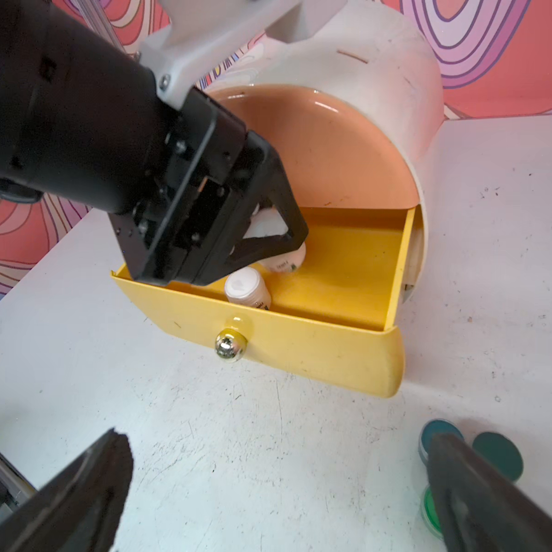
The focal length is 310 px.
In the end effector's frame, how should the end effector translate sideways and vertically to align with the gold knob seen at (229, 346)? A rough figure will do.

Left: 0.04 m, down: 0.05 m.

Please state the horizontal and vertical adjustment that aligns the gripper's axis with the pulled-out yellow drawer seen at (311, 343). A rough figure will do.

Right: 0.01 m, down: 0.03 m.

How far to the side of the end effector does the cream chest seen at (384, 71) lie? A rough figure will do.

Right: 0.06 m.

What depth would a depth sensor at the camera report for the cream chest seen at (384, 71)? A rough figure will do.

0.21 m.

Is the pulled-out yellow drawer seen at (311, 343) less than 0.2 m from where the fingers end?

Yes.

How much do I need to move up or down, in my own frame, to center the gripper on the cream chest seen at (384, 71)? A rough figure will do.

Up: 0.11 m.

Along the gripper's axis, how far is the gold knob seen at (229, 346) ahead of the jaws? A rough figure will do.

0.11 m.

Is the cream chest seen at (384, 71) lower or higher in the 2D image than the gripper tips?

Higher.

